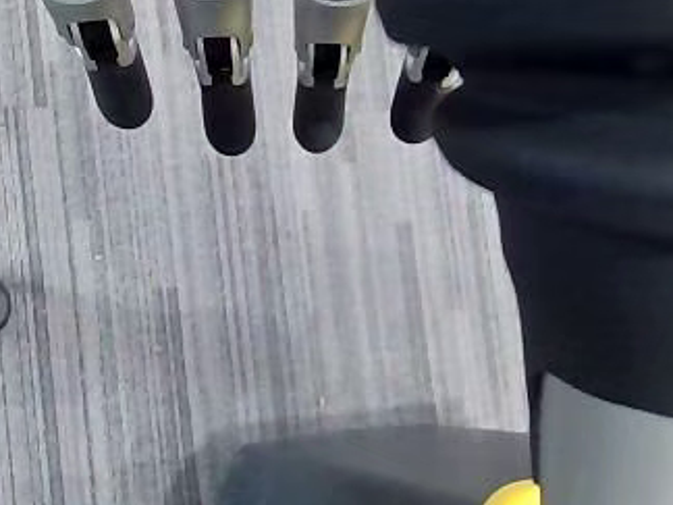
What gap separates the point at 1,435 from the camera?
0.565 meters

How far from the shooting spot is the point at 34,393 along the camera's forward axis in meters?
0.578

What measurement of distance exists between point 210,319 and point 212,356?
0.124 feet

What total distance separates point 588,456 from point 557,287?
2.5 centimetres

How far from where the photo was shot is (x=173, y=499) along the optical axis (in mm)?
626

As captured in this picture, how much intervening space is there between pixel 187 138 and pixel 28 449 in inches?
12.83

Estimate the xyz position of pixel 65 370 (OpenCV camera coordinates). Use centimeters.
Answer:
(-24.8, 10.8, 59.0)

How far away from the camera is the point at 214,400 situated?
2.127 ft

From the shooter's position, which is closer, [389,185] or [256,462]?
[256,462]

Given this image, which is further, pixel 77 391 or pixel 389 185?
pixel 389 185

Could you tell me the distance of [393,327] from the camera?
748 mm

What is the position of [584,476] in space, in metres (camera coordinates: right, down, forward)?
(0.031, 0.028, 0.079)

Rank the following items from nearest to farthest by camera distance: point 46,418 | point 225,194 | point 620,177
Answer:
point 620,177, point 46,418, point 225,194

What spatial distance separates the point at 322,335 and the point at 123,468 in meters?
0.237

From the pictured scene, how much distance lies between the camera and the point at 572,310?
67 mm

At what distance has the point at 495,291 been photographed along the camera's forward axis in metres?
0.825

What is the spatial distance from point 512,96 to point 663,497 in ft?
0.172

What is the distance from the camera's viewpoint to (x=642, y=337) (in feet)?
0.212

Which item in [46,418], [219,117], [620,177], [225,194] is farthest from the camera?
[225,194]

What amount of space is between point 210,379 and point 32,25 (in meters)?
0.381

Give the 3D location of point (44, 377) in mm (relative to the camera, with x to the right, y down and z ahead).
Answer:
(-263, 112, 582)

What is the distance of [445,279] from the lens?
31.06 inches
